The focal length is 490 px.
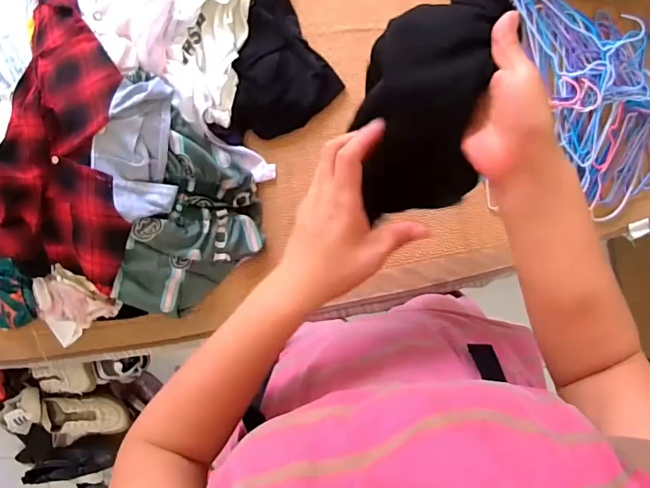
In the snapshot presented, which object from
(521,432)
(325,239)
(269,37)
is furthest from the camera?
(269,37)

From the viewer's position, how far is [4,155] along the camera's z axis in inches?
27.09

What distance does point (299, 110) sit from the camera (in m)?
0.864

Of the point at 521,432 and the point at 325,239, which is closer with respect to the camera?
the point at 521,432

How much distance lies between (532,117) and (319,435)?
24.9 centimetres

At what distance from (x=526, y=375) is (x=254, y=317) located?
26.7cm

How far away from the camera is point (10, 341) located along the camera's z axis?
34.70 inches

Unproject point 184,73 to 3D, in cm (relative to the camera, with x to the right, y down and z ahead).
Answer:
(-26.4, -30.4, 84.0)

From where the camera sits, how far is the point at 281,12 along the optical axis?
33.31 inches

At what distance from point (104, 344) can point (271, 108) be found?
564 millimetres

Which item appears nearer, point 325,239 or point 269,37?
point 325,239

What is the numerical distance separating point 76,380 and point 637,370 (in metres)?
1.120

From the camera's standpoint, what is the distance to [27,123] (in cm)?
69.5

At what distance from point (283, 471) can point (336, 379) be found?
15.5 centimetres

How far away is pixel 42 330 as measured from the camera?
0.879 m

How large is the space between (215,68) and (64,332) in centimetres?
60.2

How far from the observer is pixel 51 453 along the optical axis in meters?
1.104

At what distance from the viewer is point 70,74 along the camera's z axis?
73.3cm

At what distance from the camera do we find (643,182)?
32.96 inches

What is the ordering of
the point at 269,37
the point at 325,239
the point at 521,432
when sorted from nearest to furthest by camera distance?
the point at 521,432
the point at 325,239
the point at 269,37

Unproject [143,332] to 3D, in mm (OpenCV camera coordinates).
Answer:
(-343, 178, 882)

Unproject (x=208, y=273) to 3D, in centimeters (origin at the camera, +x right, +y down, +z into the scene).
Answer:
(-20.8, 5.7, 86.8)

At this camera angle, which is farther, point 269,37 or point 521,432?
point 269,37
